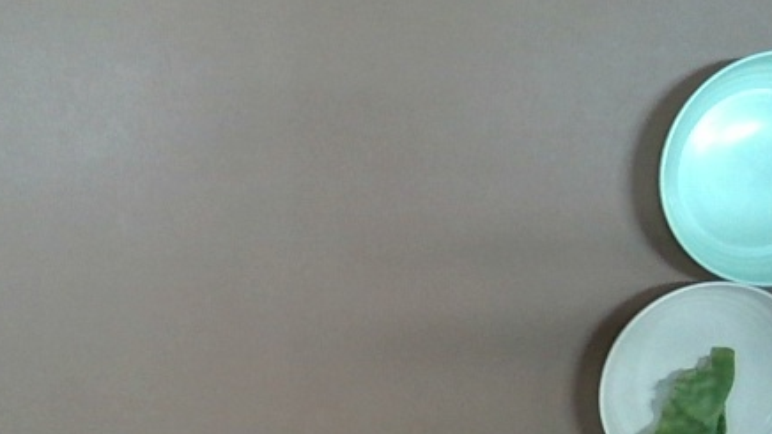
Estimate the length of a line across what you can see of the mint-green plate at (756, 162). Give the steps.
Real span ~ 19.3 cm
Edges: (756, 55), (756, 284)
Apparent span = 284 - 55 = 229 px
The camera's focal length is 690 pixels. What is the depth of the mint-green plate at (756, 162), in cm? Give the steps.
Distance = focal length * real span / apparent span = 690 * 19.3 / 229 = 58.2 cm
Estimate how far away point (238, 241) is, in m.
0.604
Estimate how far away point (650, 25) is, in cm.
58.3
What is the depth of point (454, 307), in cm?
61.4
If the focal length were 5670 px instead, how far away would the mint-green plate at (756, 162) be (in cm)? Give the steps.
Distance = focal length * real span / apparent span = 5670 * 19.3 / 229 = 477.9 cm
